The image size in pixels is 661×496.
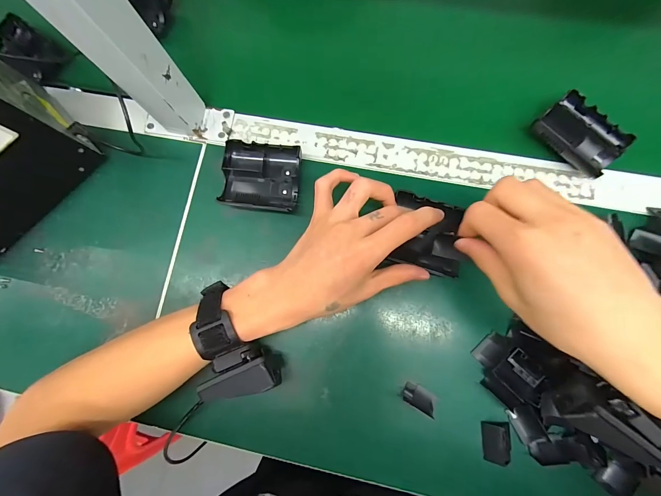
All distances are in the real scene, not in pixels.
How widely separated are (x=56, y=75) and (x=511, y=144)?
59.6 cm

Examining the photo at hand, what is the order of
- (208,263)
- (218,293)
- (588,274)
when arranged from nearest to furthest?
(588,274) → (218,293) → (208,263)

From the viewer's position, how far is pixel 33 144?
0.28 m

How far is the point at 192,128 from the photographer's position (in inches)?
13.16

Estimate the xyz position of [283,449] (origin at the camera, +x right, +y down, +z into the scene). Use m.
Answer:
(-0.046, 0.196, 0.300)

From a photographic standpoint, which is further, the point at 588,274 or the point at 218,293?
the point at 218,293

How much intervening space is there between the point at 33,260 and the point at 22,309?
5.3 cm

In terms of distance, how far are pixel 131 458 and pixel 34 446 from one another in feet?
1.98

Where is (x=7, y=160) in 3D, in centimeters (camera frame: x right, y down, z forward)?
(-28.8, -7.8, 27.5)

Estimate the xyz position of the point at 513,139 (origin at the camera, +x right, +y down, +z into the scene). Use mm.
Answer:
(263, -155, 443)

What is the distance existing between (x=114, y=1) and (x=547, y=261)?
0.33 metres

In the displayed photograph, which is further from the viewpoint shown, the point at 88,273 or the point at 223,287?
the point at 88,273

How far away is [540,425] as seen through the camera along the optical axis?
0.27m

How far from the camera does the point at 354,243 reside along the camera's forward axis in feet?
0.79

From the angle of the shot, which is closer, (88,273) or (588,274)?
(588,274)

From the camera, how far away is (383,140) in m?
0.34

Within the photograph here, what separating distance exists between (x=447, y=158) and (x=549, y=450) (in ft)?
0.95

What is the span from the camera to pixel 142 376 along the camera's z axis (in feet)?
0.84

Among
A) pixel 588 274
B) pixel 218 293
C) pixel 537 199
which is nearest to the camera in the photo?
pixel 588 274

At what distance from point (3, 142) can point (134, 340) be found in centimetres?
20.3

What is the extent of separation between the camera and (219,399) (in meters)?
0.30

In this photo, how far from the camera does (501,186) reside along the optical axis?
22.3 cm

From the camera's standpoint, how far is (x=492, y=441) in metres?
0.28
